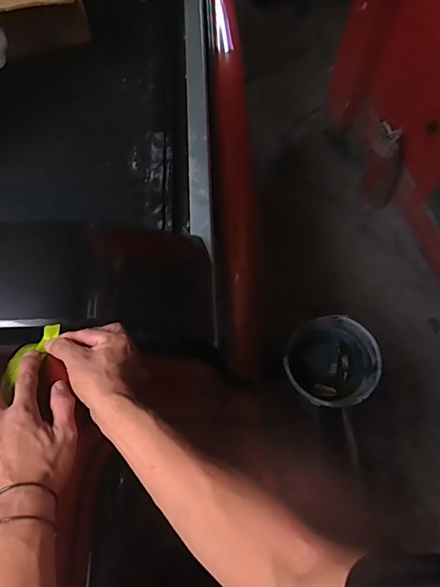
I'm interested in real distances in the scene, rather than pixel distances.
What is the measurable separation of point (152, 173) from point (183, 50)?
1.339ft

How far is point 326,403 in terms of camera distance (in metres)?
1.197

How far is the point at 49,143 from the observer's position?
1.100 m

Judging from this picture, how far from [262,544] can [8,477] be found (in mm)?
250

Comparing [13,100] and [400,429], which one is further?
[400,429]

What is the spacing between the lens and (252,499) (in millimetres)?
376

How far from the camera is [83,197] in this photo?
104.1 cm

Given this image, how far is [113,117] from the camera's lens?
114.4 cm

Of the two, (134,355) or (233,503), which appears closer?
(233,503)

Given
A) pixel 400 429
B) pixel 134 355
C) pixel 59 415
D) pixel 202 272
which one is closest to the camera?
pixel 59 415

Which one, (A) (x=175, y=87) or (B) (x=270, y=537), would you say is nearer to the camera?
(B) (x=270, y=537)

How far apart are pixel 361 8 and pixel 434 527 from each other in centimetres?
265.1

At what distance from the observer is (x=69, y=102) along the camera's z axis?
3.828ft

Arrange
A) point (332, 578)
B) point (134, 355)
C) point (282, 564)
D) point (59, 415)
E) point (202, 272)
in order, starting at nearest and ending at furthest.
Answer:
point (332, 578), point (282, 564), point (59, 415), point (134, 355), point (202, 272)

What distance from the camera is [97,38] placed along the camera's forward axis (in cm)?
124.1

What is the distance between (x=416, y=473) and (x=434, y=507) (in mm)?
151

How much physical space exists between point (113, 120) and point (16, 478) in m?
0.974

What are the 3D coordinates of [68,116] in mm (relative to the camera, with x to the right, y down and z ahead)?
(-408, -475, 1144)

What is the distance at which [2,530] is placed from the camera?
1.246 ft

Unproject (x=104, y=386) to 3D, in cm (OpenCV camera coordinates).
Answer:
(-12.7, 10.2, 46.6)

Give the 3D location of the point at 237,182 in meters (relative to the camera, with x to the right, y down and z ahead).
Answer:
(0.049, -0.304, 1.164)

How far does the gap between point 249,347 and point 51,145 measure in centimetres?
79.3

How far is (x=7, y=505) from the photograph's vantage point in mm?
396
